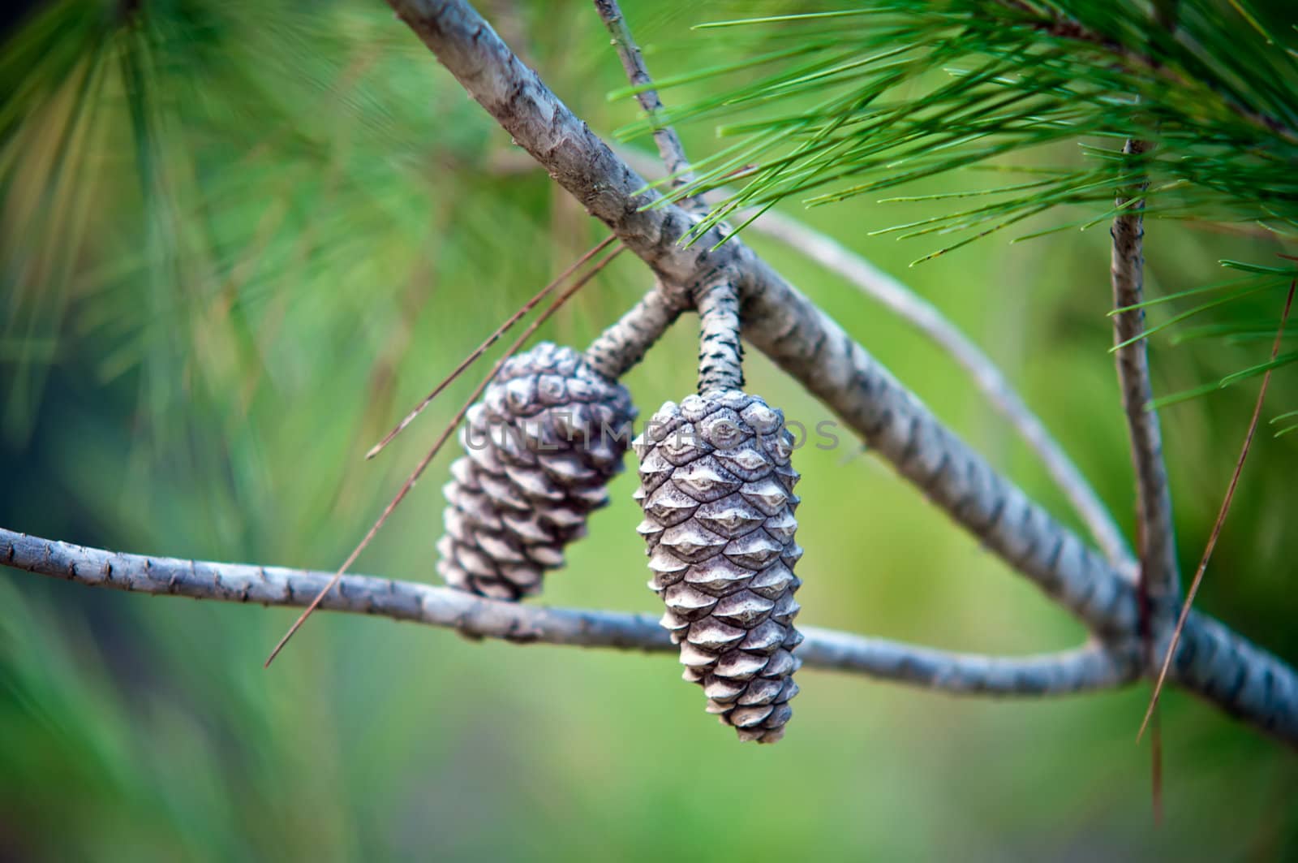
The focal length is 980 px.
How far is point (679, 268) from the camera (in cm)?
20.6
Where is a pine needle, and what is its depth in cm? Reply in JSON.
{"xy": [438, 446], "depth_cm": 20.6}
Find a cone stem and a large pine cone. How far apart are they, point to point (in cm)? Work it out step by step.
Cone stem: at (719, 338), depth ≈ 20.1 cm
Large pine cone: at (726, 551), depth ≈ 19.1 cm
Offset across the image ≈ 4.3 cm
Depth offset = 20.1 - 19.1 = 1.0 cm
Total distance = √(offset across the image² + depth offset²) = √(4.3² + 1.0²) = 4.4 cm
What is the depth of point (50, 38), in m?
0.289
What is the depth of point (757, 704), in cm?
19.5
